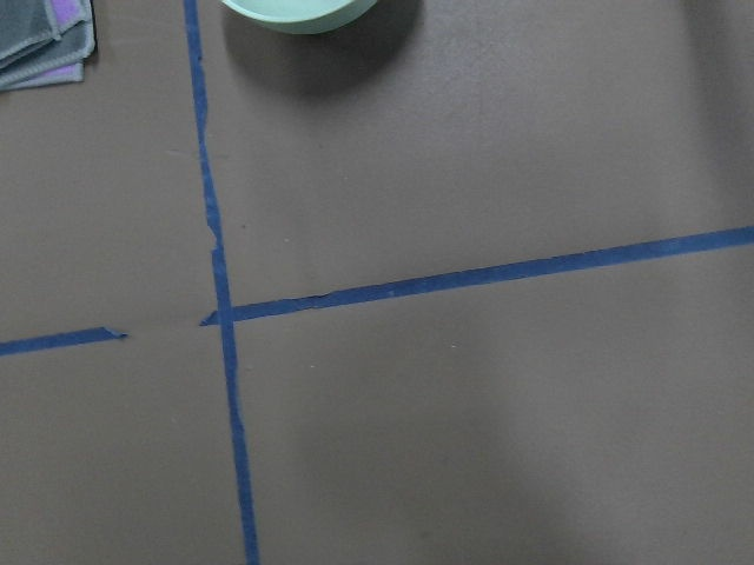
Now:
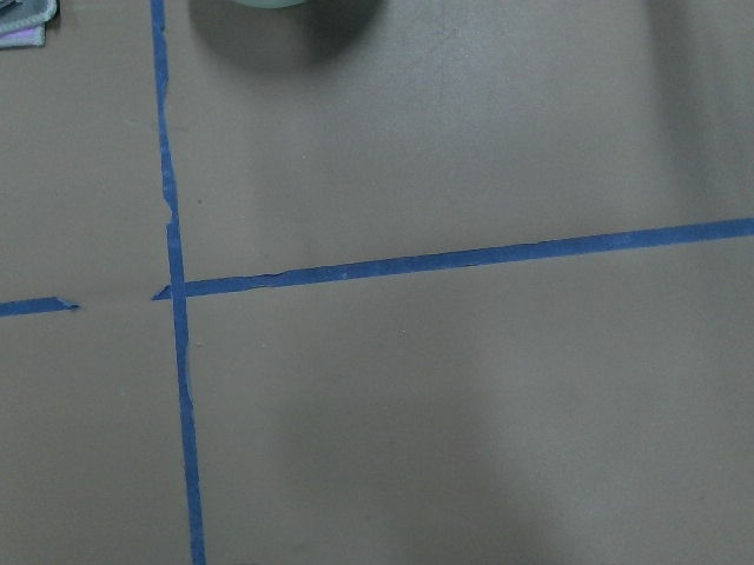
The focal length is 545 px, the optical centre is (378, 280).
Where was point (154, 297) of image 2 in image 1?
[202, 323]
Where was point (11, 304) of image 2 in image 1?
[59, 336]
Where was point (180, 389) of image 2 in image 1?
[231, 413]
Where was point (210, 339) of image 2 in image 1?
[259, 363]
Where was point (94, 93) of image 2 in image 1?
[135, 125]
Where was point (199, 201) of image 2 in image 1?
[243, 226]
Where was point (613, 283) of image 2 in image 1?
[664, 289]
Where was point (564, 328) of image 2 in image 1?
[617, 338]
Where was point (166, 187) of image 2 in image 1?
[209, 214]
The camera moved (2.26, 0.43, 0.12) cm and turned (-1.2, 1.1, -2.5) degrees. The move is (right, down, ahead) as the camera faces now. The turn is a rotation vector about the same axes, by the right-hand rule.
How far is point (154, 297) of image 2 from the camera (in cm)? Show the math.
Same point in image 1: (202, 323)
Lens distortion: small
Without the rotation = (202, 323) rotated by (1.2, -1.1, 2.5) degrees = (189, 304)
Shift in x = 189 − 154 = 35 px
Pixels from centre = 189 − 378 = -189 px
Depth = (focal length × move right − pixels from centre × move ahead) / shift = (545 × 2.26 − (-189) × 0.12) / 35 = (1231.7 − (-22.68)) / 35 = 1254.38 / 35 = 35.8 cm
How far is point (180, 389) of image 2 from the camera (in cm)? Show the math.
Same point in image 1: (231, 413)
Lens distortion: small
Without the rotation = (231, 413) rotated by (1.2, -1.1, 2.5) degrees = (215, 395)
Shift in x = 215 − 180 = 35 px
Pixels from centre = 215 − 378 = -163 px
Depth = (focal length × move right − pixels from centre × move ahead) / shift = (545 × 2.26 − (-163) × 0.12) / 35 = (1231.7 − (-19.56)) / 35 = 1251.26 / 35 = 35.8 cm
